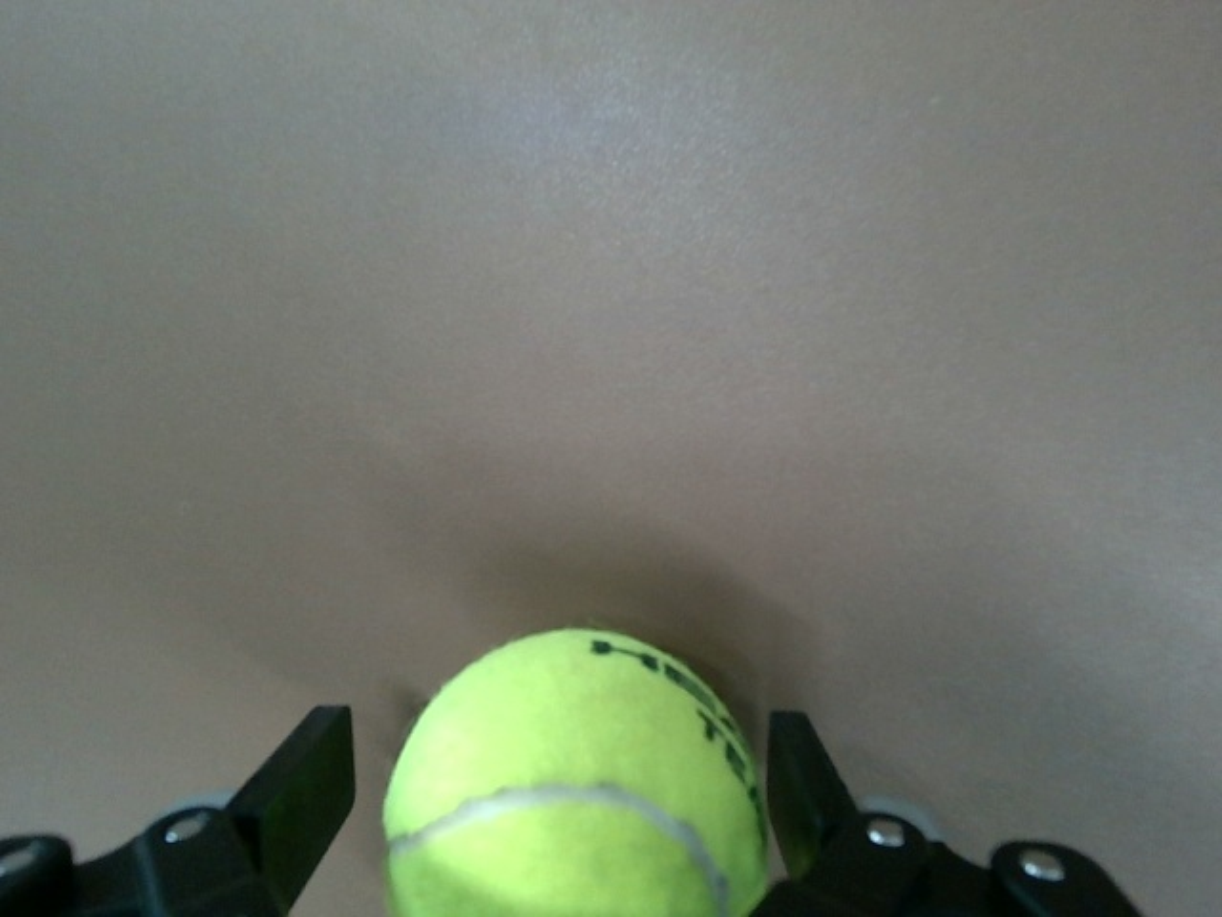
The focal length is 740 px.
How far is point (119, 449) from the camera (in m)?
0.164
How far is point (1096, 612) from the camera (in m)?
0.136
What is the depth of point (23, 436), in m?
0.168
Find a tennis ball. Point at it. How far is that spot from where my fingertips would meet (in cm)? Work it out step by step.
Where the fingertips would meet: pixel (567, 730), depth: about 16.4 cm
Tennis ball: pixel (575, 778), depth: about 11.1 cm
Ahead = object depth - fingertip depth = 11.1 - 16.4 = -5.3 cm
Right of the fingertips: about 0.5 cm
Down from the fingertips: about -1.2 cm
Straight-line distance = sqrt(ahead^2 + right^2 + down^2) = sqrt((-5.3)^2 + 0.5^2 + (-1.2)^2) = 5.5 cm
